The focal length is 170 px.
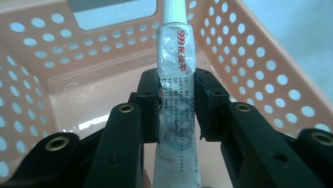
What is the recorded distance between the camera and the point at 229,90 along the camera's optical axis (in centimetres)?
20.4

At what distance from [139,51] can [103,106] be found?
0.081m

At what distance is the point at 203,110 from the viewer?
0.289 feet

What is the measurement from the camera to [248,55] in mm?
163

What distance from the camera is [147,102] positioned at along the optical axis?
0.082 m

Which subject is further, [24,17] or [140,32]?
[140,32]

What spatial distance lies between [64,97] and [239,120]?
0.184 m

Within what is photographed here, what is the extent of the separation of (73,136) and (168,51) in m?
0.067

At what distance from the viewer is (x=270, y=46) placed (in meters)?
0.140

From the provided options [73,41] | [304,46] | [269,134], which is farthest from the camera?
[304,46]

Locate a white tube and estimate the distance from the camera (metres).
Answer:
(176, 106), 0.098 metres

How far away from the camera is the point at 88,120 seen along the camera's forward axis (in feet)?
0.582

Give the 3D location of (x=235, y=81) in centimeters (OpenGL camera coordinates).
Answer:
(7.7, 1.5, -19.1)

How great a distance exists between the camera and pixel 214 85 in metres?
0.089

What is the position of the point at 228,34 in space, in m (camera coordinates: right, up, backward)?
(0.065, 0.063, -0.176)

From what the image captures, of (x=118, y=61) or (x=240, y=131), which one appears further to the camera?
(x=118, y=61)

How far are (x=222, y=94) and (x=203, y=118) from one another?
1.6cm

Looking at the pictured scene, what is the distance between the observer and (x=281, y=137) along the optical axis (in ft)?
0.198
